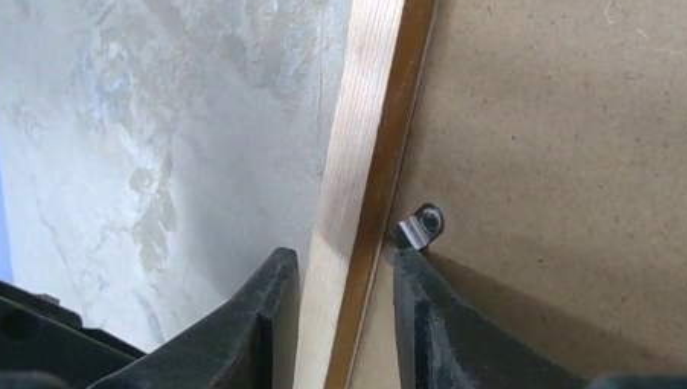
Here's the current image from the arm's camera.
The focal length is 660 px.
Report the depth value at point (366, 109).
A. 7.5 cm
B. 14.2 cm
B.

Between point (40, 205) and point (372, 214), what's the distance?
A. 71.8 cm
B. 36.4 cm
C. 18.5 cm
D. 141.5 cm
B.

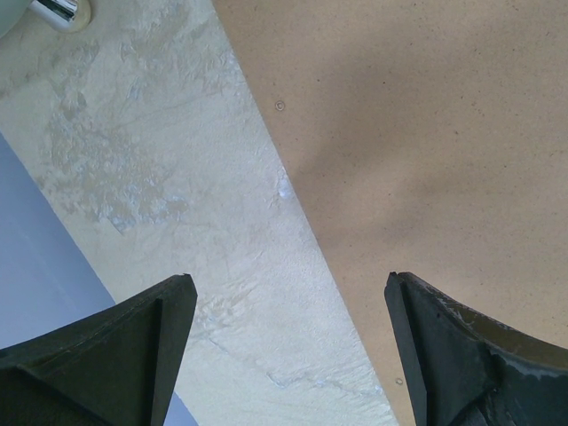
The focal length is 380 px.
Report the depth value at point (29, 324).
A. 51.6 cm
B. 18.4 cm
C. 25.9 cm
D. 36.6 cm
D.

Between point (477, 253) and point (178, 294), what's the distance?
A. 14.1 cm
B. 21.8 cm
A.

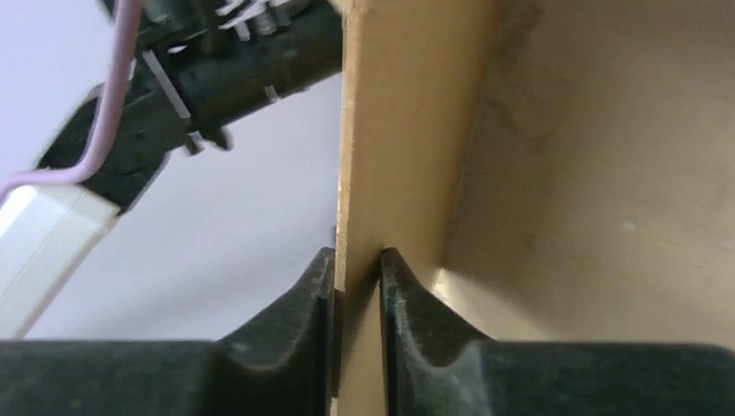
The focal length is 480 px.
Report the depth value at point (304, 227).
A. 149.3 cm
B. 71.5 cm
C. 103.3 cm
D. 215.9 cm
B.

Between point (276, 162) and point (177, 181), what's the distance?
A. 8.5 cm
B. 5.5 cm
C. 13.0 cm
C.

